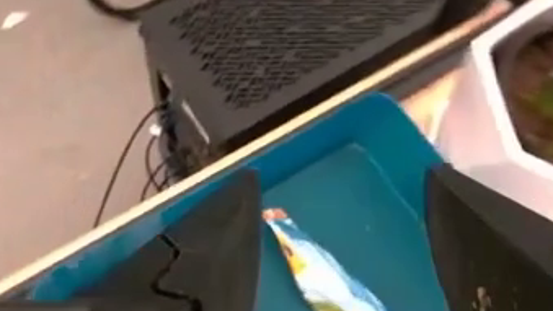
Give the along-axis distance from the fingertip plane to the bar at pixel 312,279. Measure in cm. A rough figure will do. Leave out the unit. 18
